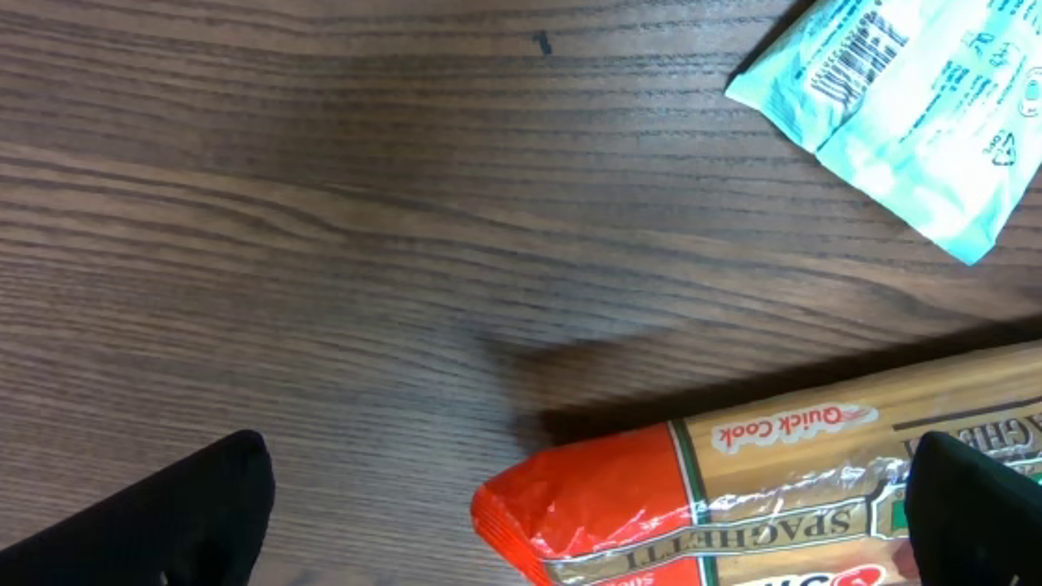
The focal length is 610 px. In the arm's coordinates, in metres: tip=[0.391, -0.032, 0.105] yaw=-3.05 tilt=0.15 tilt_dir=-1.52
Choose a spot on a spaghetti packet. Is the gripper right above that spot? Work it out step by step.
Spaghetti packet: at (745, 495)
Spot straight below the gripper: (576, 253)
Offset right in the image ≈ 0.051 m
Offset up in the image ≈ -0.064 m
Image right, in the arm's axes = (cos(yaw), sin(yaw)) = (cos(-3.05), sin(-3.05)) = (-0.996, -0.091)
Image up, in the arm's axes = (-sin(yaw), cos(yaw)) = (0.091, -0.996)
Move = offset right · image right + offset up · image up = 0.051 · (-0.996, -0.091) + (-0.064) · (0.091, -0.996) = (-0.057, 0.059) m
Goal = tip + move = (0.391, -0.032) + (-0.057, 0.059) = (0.334, 0.027) m
Length of the move = √((-0.057)² + 0.059²) = 0.082 m
Lined up (within 0.02 m)? 0.082 ≥ 0.02, so no
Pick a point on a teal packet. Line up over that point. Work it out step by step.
Teal packet: at (918, 80)
Spot straight below the gripper: (576, 253)
Offset right in the image ≈ 0.092 m
Offset up in the image ≈ 0.057 m
Image right, in the arm's axes = (cos(yaw), sin(yaw)) = (cos(-3.05), sin(-3.05)) = (-0.996, -0.091)
Image up, in the arm's axes = (-sin(yaw), cos(yaw)) = (0.091, -0.996)
Move = offset right · image right + offset up · image up = 0.092 · (-0.996, -0.091) + 0.057 · (0.091, -0.996) = (-0.086, -0.065) m
Goal = tip + move = (0.391, -0.032) + (-0.086, -0.065) = (0.305, -0.097) m
Length of the move = √((-0.086)² + (-0.065)²) = 0.108 m
Lined up before the move (within 0.02 m)? 0.108 ≥ 0.02, so no
